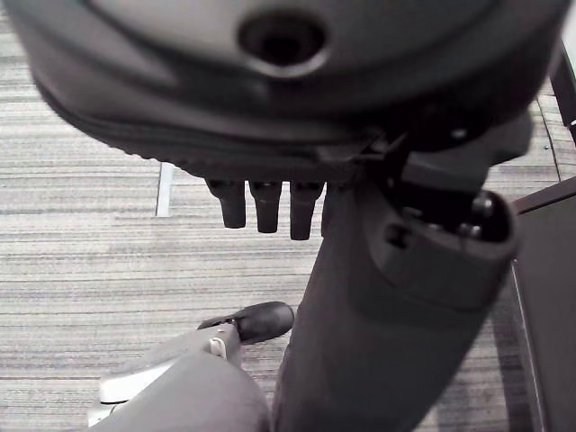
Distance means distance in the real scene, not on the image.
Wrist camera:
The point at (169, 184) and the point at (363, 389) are 55.3 centimetres apart.
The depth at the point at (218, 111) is 5.1 centimetres.
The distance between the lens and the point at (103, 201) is 53.4 centimetres.
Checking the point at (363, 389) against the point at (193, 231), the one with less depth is the point at (363, 389).
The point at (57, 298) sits 48.8 centimetres from the camera.
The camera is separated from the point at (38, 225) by 51.6 centimetres.
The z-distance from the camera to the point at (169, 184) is 55.1 centimetres.
